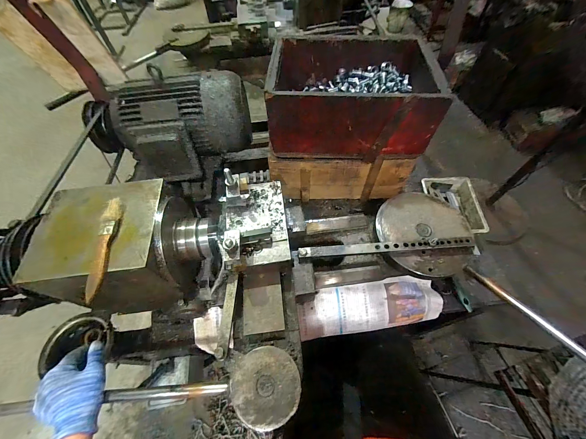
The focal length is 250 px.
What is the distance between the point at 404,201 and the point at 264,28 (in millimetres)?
884

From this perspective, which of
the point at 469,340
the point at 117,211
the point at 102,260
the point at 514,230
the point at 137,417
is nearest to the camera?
the point at 102,260

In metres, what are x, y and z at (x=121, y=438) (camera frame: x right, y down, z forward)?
(-0.710, 0.904, 1.040)

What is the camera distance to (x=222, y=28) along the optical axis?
1.092m

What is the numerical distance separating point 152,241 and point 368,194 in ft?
1.758

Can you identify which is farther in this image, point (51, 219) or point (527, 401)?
point (527, 401)

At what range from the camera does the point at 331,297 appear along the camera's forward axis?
549 millimetres

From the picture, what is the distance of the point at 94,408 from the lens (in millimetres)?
357

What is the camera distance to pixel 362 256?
52.9 centimetres

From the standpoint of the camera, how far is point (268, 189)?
0.513 m

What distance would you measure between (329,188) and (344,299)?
28.9 cm

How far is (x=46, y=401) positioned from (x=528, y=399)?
870 millimetres

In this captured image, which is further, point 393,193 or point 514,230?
point 514,230

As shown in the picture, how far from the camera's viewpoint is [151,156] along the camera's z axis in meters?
0.559

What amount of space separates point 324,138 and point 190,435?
1.251 m

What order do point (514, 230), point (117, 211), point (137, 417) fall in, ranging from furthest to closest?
point (514, 230) > point (137, 417) > point (117, 211)

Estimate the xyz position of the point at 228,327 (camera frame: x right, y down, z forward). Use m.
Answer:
(-0.102, 0.172, 0.399)

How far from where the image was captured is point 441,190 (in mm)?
706

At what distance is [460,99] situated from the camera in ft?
6.467

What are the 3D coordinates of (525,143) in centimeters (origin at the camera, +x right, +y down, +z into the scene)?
(160.5, -52.7, 173.6)

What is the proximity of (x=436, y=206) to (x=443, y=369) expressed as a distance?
3.196ft

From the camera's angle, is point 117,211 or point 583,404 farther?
point 583,404

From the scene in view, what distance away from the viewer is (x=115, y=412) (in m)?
1.068
